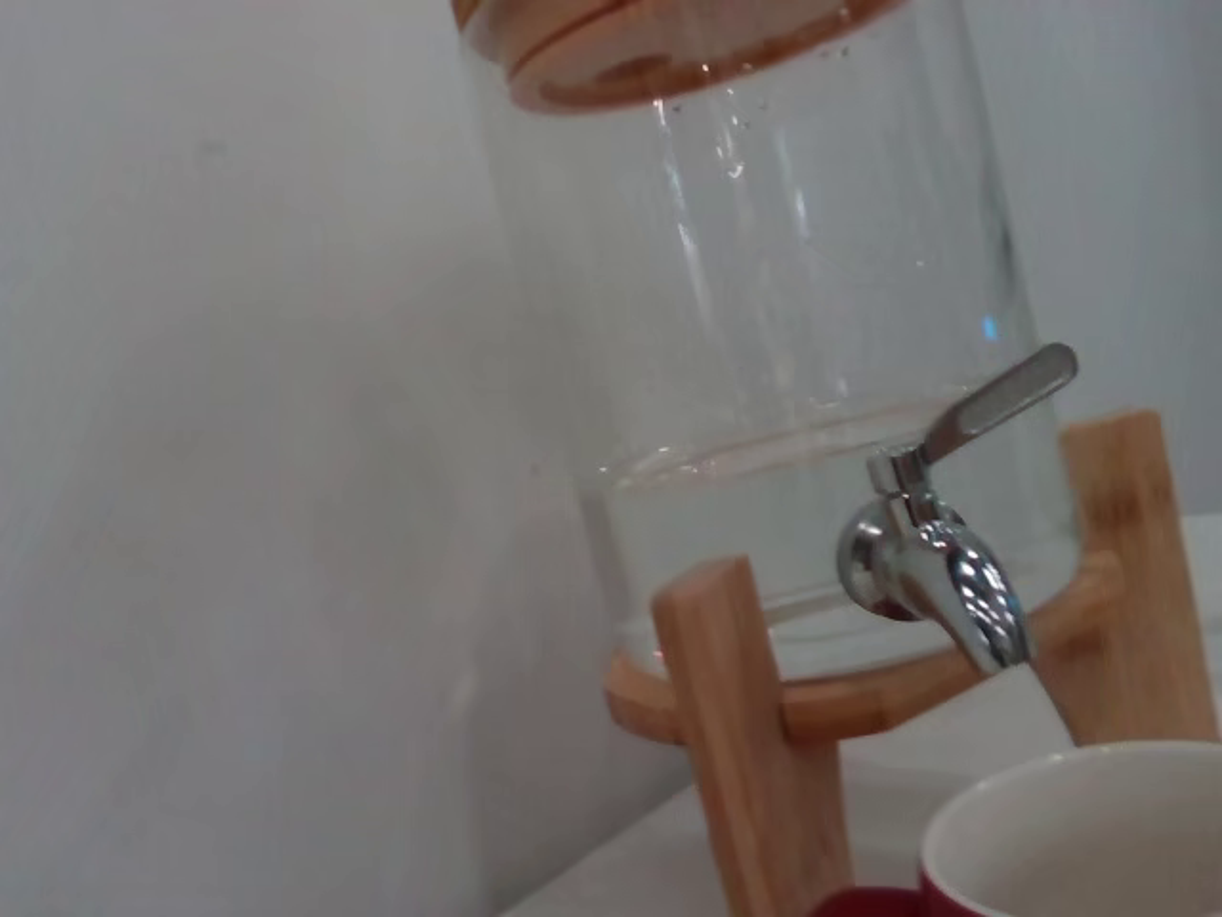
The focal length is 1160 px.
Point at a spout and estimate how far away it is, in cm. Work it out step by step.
Location: (944, 574)
Edges: (901, 540), (1031, 646)
Apparent size = sqrt((1031 - 901)**2 + (646 - 540)**2) = 168 px
True size ~ 3.8 cm
Distance from the camera = focal length * true size / apparent size = 1160 * 3.8 / 168 = 26.2 cm
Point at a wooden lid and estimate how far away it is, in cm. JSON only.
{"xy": [569, 56], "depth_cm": 32.0}
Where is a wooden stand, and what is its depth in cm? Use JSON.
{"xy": [1121, 673], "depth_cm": 37.3}
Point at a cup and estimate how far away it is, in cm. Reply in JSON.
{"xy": [1110, 830], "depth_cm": 26.2}
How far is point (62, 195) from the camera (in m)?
0.36
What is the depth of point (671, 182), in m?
0.34
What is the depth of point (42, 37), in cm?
36.4
